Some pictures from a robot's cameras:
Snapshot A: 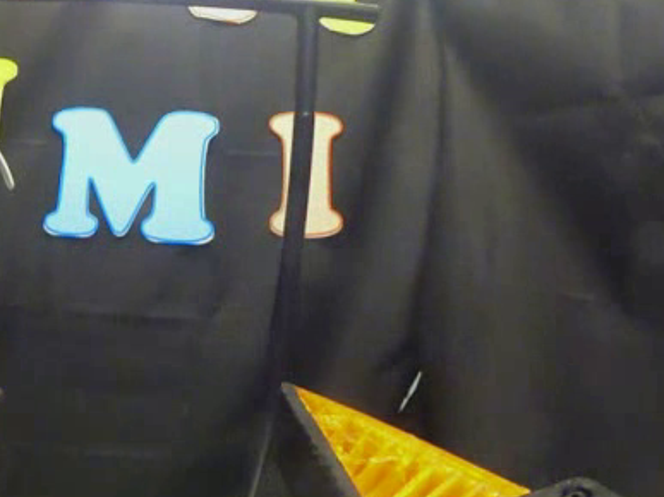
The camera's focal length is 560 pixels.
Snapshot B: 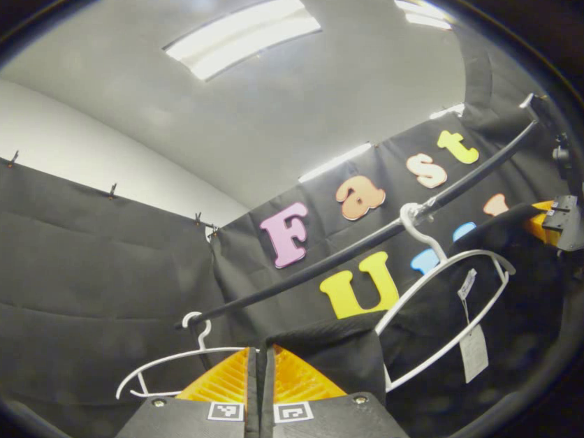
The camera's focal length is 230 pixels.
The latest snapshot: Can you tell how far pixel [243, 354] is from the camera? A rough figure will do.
11 cm
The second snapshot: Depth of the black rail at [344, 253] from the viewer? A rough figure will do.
32 cm
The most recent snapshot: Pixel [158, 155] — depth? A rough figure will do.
192 cm
